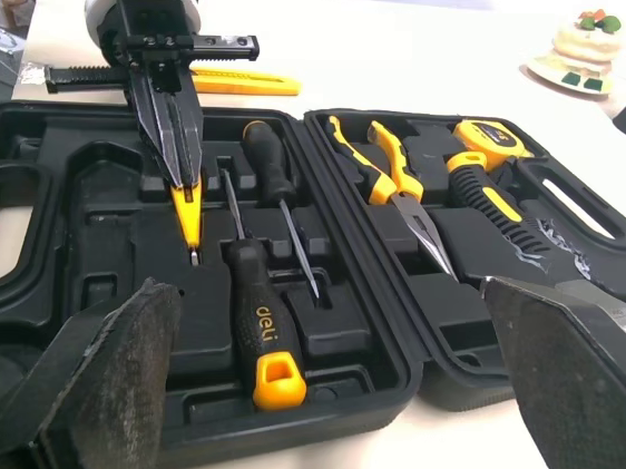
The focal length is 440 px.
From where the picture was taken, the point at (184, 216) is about two hundred twenty millimetres away.
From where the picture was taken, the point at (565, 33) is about five hundred sixty millimetres away.
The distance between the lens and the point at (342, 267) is two hundred eleven millimetres.
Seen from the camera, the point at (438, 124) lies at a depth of three hundred forty-six millimetres.
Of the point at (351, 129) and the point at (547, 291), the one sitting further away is the point at (351, 129).
